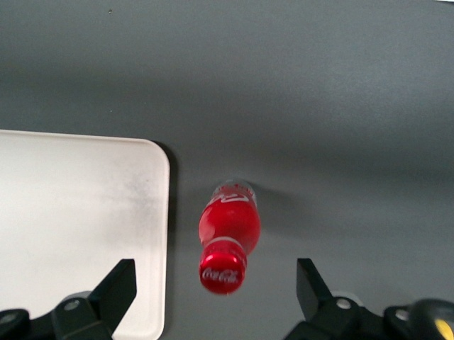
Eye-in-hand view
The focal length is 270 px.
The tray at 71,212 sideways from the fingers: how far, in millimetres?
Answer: left by 190 millimetres
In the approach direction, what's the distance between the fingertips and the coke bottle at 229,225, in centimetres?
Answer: roughly 4.3 centimetres
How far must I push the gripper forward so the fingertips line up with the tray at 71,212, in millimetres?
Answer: roughly 182 millimetres
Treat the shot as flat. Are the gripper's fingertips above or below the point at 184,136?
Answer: below
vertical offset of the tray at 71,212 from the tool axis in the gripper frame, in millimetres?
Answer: down by 24 millimetres
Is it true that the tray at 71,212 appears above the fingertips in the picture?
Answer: yes
